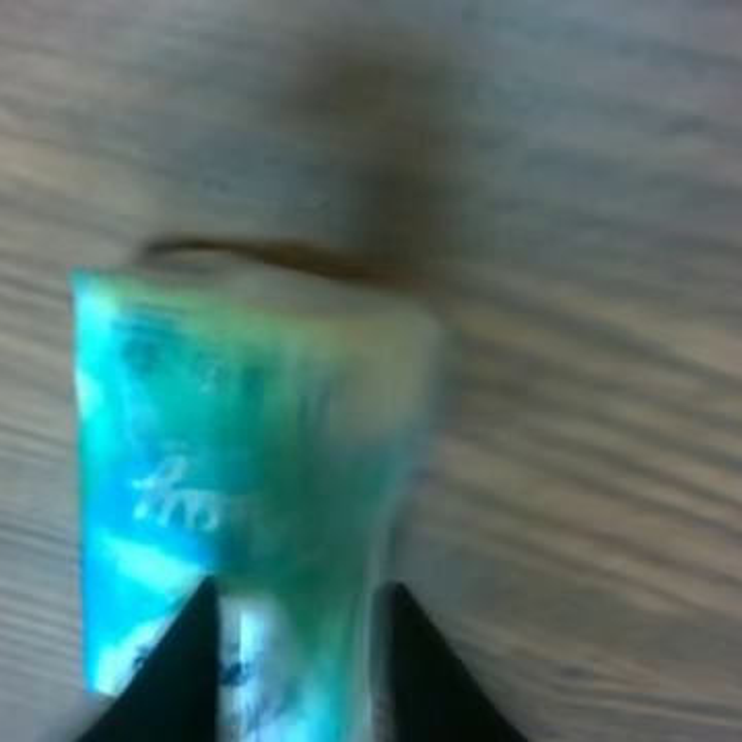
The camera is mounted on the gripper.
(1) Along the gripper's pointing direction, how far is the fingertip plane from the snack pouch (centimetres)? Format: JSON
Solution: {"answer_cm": 0.5}
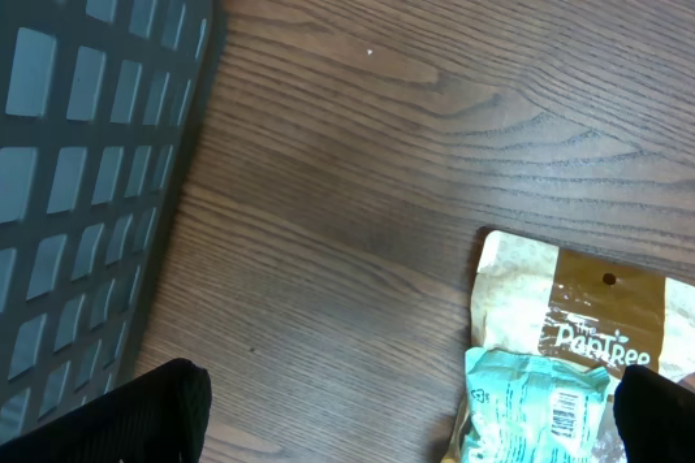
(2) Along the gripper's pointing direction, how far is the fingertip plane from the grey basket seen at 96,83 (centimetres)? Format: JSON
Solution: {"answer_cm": 9.0}
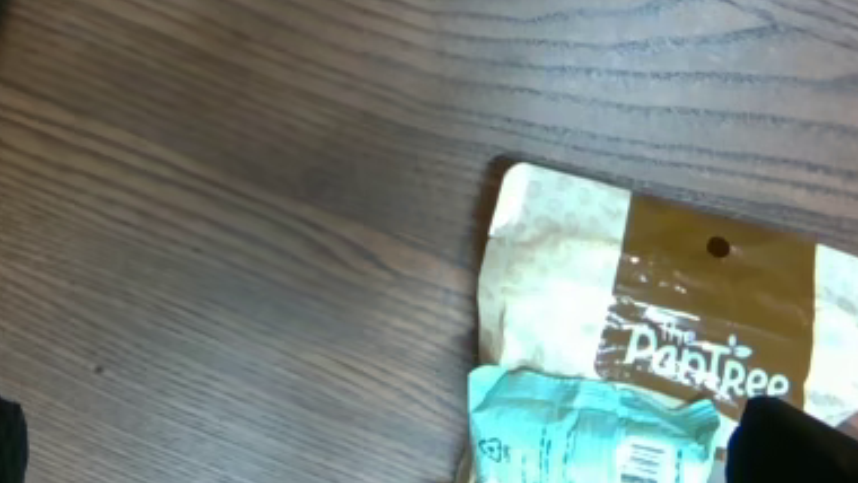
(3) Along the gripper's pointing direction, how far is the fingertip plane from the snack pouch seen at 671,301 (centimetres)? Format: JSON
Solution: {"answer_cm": 12.8}
